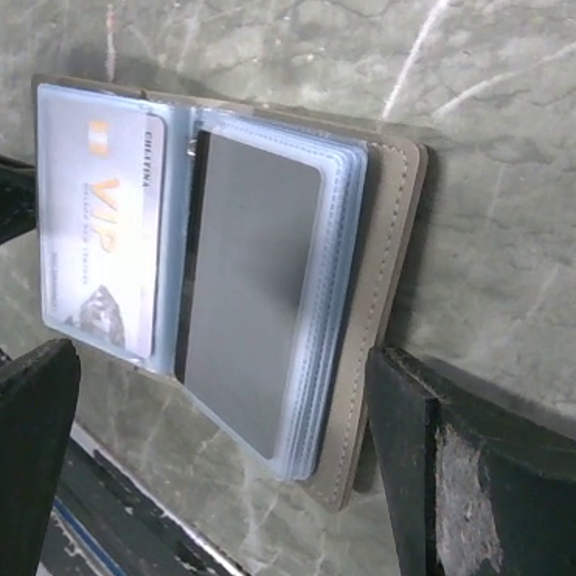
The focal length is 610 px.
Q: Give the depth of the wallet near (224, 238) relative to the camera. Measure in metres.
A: 0.177 metres
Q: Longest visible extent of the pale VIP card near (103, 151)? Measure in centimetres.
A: 8.6 centimetres
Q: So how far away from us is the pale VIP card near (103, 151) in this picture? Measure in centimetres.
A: 20.4 centimetres
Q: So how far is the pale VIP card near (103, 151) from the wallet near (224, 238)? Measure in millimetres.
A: 58 millimetres
